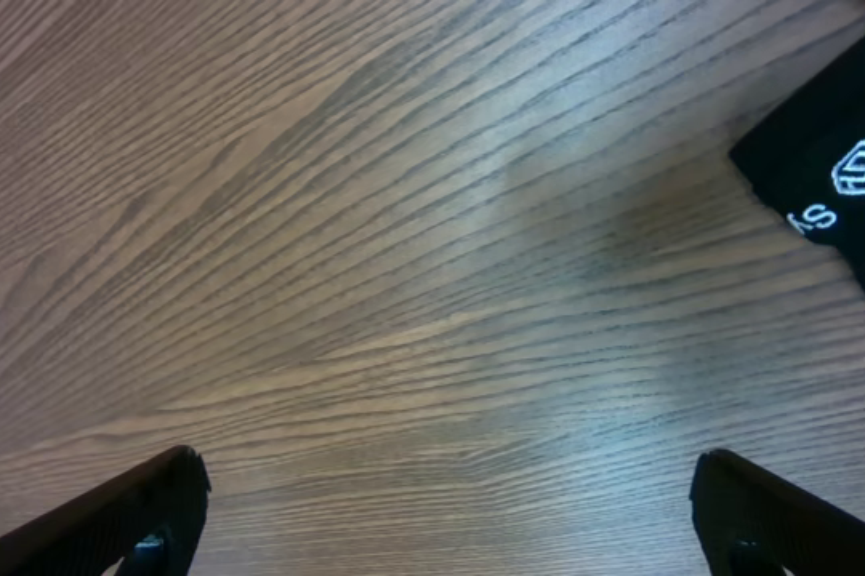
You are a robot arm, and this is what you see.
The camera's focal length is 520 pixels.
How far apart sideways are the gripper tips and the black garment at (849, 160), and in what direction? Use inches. Should be 5.1 inches right.
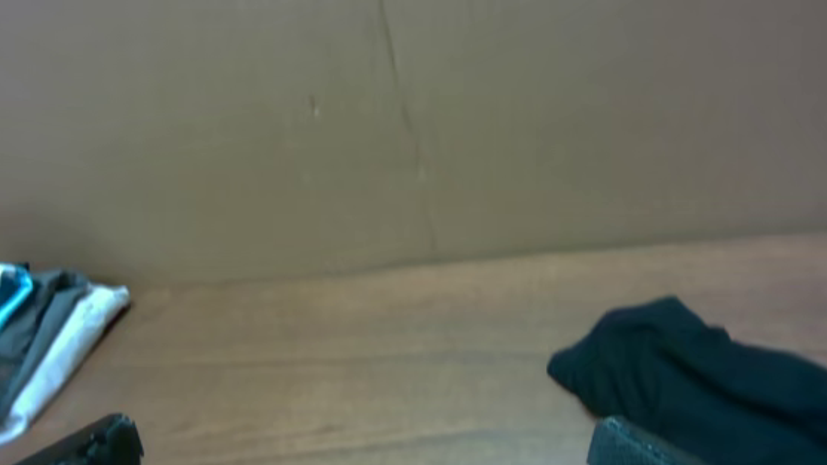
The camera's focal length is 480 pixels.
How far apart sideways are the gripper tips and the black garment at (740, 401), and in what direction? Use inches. Should be 12.2 inches right.
